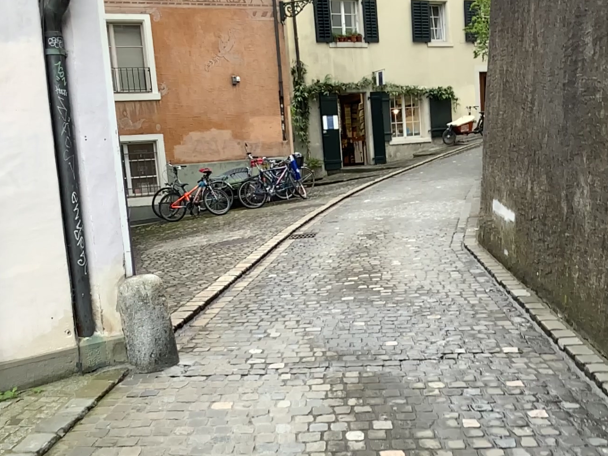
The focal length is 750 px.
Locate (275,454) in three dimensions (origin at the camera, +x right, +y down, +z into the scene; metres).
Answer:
(-0.13, 0.98, 3.22)

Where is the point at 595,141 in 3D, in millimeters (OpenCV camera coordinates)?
(1683, -499, 4346)

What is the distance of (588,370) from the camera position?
399cm

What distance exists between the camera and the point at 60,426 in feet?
11.6

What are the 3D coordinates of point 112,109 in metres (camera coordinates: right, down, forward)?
(-1.12, -0.69, 4.43)

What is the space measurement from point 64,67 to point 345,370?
2336 millimetres

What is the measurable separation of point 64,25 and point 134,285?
152cm

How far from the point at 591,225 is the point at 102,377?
9.62 ft

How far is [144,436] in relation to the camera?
3.44m

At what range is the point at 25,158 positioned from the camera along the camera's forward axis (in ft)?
13.4

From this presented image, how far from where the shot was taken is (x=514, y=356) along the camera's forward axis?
14.3 feet

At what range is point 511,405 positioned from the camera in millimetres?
3600

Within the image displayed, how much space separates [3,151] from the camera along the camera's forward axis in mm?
4008

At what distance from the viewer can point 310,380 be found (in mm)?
4114

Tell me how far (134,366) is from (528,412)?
219 centimetres

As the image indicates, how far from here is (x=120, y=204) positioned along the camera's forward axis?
4.45 metres

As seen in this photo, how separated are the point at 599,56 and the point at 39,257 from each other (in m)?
3.35
